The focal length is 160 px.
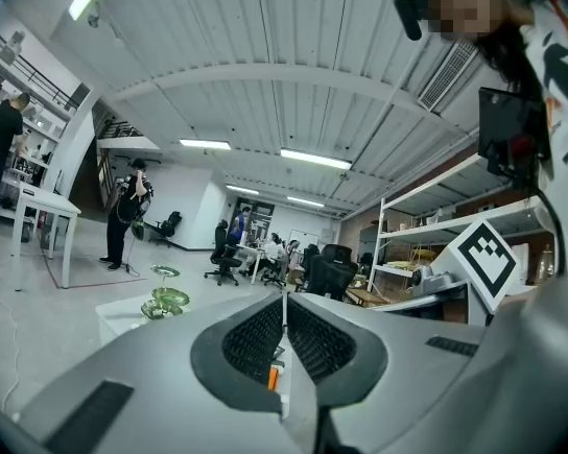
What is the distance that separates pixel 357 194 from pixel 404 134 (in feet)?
8.398

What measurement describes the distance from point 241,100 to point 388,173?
3.039 metres

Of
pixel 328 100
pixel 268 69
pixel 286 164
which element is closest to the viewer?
pixel 268 69

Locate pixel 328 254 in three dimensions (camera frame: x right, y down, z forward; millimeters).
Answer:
(443, 276, 1545)

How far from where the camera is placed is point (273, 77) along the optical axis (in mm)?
1266

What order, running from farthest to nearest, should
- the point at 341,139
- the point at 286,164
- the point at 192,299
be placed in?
the point at 286,164
the point at 341,139
the point at 192,299

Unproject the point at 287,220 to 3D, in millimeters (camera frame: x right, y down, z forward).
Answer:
(119, -199, 5084)

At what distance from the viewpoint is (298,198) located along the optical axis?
4.934 m

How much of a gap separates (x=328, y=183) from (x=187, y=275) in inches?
152.14

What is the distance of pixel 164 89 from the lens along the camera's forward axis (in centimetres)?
168.2

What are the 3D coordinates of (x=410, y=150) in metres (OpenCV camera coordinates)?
(2.033, -1.186, 1.941)

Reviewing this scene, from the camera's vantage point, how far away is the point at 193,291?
2.041 m

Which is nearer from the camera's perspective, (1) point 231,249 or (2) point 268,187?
(1) point 231,249

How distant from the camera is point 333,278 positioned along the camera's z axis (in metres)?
1.504

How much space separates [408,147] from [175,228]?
6018mm

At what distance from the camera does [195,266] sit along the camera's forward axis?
3228 mm

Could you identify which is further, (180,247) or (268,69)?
(180,247)

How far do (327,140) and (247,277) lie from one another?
3.363 m

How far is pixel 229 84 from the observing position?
161.5 cm

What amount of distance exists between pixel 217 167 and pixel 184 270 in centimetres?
343.3

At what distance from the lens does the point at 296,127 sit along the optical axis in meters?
2.281

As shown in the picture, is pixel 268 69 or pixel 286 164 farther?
pixel 286 164

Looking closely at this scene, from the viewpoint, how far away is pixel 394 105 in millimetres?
1357
